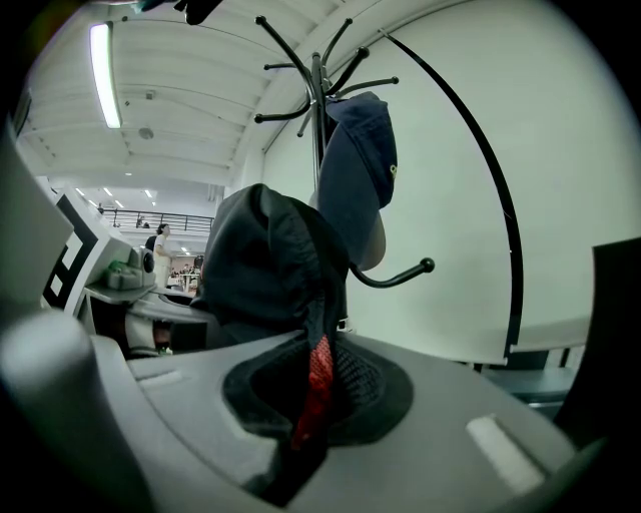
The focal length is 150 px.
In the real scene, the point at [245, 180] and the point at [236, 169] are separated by 0.968 m, point to point.
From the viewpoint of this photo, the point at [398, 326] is 0.462 m away.
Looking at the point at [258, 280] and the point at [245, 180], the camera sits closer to the point at [258, 280].
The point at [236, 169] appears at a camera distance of 2.114 m.
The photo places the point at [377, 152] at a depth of 0.124 m.
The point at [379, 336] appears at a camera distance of 0.512 m.
